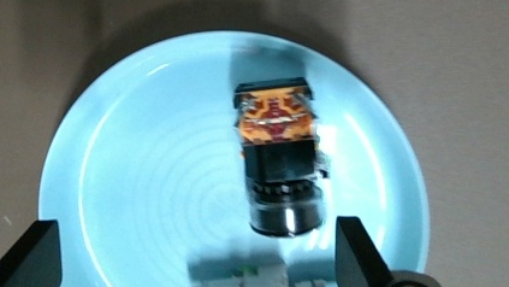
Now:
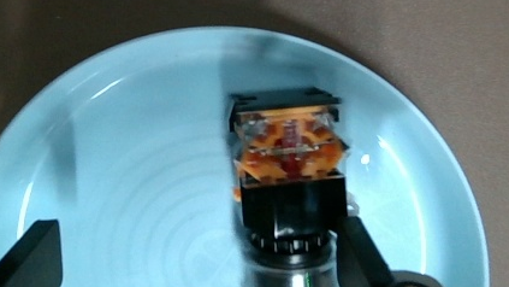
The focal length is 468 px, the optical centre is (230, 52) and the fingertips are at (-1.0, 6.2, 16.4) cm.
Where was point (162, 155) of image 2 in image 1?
[186, 126]
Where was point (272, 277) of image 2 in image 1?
[268, 212]
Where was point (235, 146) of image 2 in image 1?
[235, 117]
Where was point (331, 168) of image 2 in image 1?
[304, 132]
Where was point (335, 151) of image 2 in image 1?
[307, 120]
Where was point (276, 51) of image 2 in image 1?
[268, 49]
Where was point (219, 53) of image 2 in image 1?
[226, 51]
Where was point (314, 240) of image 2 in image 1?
[296, 186]
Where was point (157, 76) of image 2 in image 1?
[181, 67]
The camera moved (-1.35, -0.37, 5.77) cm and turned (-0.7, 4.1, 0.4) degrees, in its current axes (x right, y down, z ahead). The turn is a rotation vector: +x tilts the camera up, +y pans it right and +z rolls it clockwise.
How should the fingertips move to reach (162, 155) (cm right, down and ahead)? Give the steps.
Same point in image 1: (186, 126)
Lens distortion: small
Corrected for the turn = (186, 126) rotated by (0.7, -4.1, -0.4) degrees = (153, 121)
Disparity in y = 121 − 155 = -34 px
Pixels from centre = 121 − 52 = 69 px
Depth = (focal length × move down − pixels from centre × move ahead) / disparity = (468 × (-0.37) − 69 × 5.77) / (-34) = (-173.16 − 398.13) / (-34) = -571.29 / (-34) = 16.8 cm
Right of the camera = (x − centre x) × depth / focal length = (162 − 230) × 16.8 / 468 = -2.4 cm
Down from the camera = (y − centre y) × depth / focal length = (155 − 52) × 16.8 / 468 = 3.7 cm
From the fingertips = (right, down, depth) − fingertips = (-2.4, 3.7, 16.8) − (-1.0, 6.2, 16.4) = (-1.4, -2.5, 0.4) cm
Is that point where the fingertips would close? no
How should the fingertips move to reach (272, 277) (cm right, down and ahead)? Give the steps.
Same point in image 1: (268, 212)
Lens distortion: small
Corrected for the turn = (268, 212) rotated by (0.7, -4.1, -0.4) degrees = (235, 205)
Disparity in y = 205 − 277 = -72 px
Pixels from centre = 205 − 52 = 153 px
Depth = (focal length × move down − pixels from centre × move ahead) / disparity = (468 × (-0.37) − 153 × 5.77) / (-72) = (-173.16 − 882.81) / (-72) = -1055.97 / (-72) = 14.7 cm
Right of the camera = (x − centre x) × depth / focal length = (272 − 230) × 14.7 / 468 = 1.3 cm
Down from the camera = (y − centre y) × depth / focal length = (277 − 52) × 14.7 / 468 = 7.1 cm
From the fingertips = (right, down, depth) − fingertips = (1.3, 7.1, 14.7) − (-1.0, 6.2, 16.4) = (2.3, 0.9, -1.7) cm
Is that point where the fingertips would close? maybe
